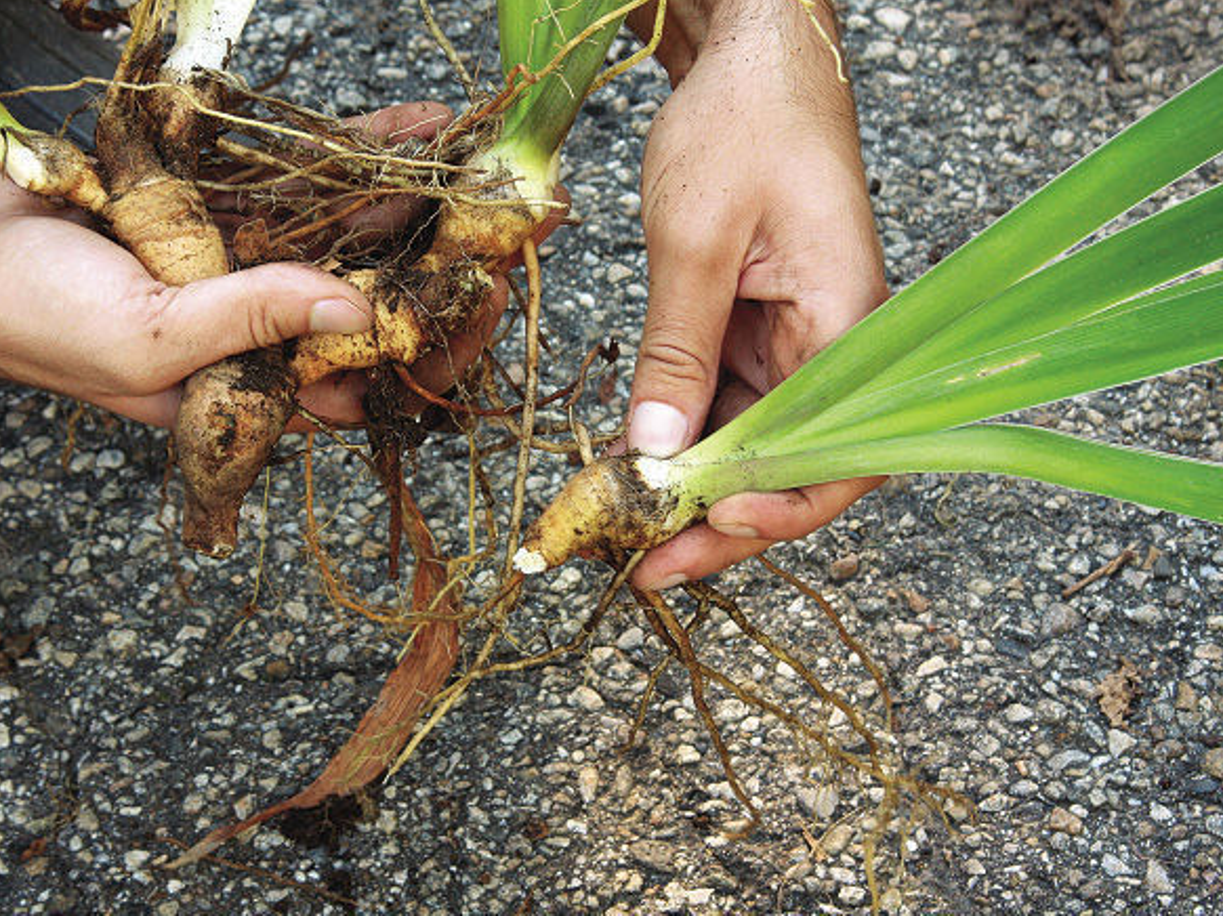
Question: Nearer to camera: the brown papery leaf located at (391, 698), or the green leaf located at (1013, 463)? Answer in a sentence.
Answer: Pretty sure it's the green leaf.

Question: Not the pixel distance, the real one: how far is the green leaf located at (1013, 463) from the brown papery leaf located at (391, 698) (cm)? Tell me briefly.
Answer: Just about 16.6 cm.

